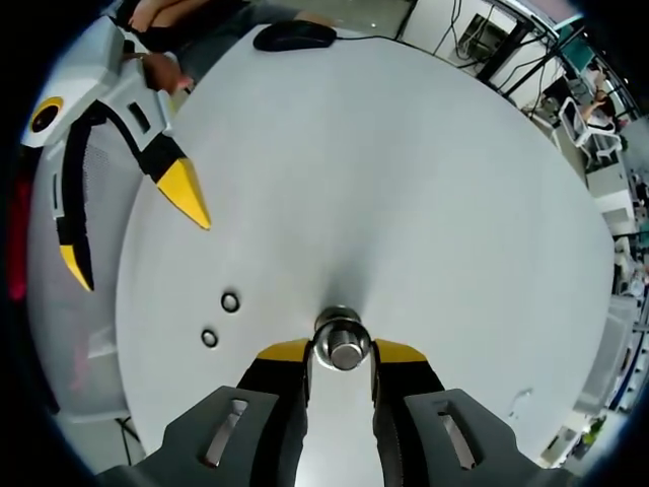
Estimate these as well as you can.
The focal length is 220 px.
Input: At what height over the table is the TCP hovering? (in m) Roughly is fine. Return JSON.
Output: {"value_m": 0.04}
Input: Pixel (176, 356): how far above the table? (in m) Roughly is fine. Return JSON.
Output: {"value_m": 0.00}
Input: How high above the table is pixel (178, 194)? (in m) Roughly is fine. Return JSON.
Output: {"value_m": 0.07}
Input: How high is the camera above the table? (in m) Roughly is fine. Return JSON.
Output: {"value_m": 0.17}
